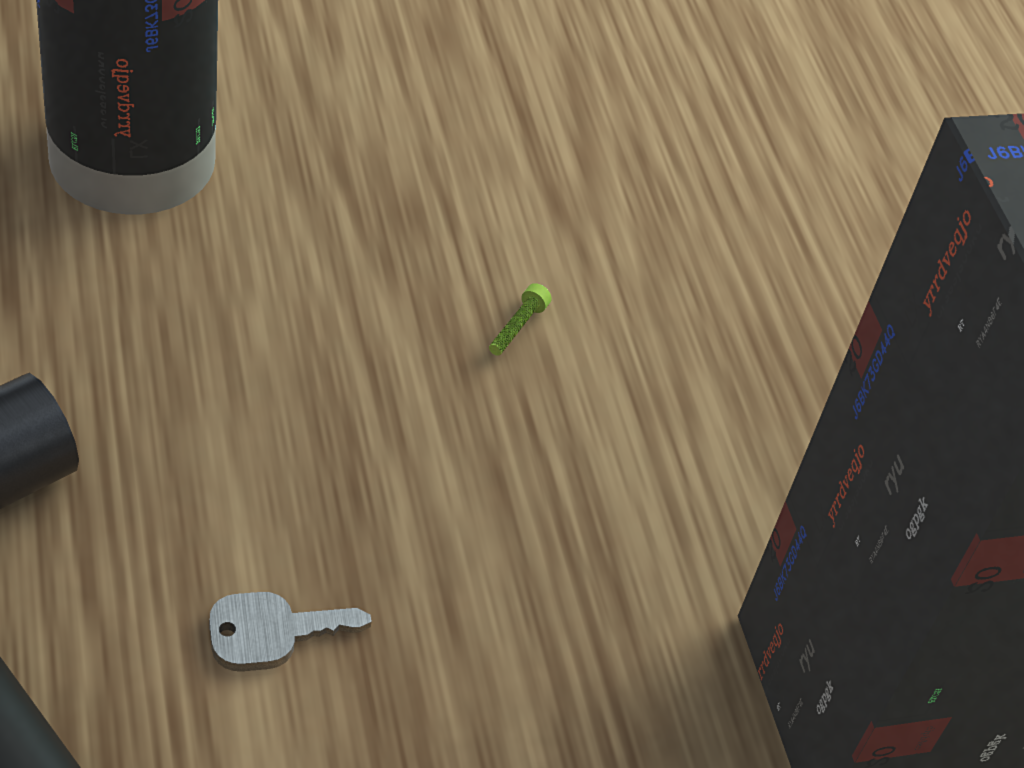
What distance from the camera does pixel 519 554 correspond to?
1.485ft

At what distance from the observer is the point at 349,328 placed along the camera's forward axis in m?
0.494

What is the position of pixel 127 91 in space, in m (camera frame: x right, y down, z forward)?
(-0.101, -0.077, 0.476)

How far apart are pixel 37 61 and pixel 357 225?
0.114 m

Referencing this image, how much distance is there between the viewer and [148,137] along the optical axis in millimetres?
490

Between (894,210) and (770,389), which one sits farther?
(894,210)

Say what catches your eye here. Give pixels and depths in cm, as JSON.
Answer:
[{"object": "bolt", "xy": [531, 305], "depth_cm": 50.1}]

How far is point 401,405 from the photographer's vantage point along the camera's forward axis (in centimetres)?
47.9

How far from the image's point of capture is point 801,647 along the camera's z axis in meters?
0.411

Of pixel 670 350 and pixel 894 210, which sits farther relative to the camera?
pixel 894 210

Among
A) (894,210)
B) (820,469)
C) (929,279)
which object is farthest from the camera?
(894,210)

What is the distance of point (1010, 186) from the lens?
0.315m

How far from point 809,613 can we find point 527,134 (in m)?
0.206

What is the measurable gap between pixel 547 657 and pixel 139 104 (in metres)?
0.181

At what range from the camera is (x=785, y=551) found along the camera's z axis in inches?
16.34

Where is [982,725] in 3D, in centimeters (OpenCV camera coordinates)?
(10.0, 7.3, 38.8)

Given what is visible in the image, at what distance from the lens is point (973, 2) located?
63.1 cm

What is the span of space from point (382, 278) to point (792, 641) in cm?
16.2
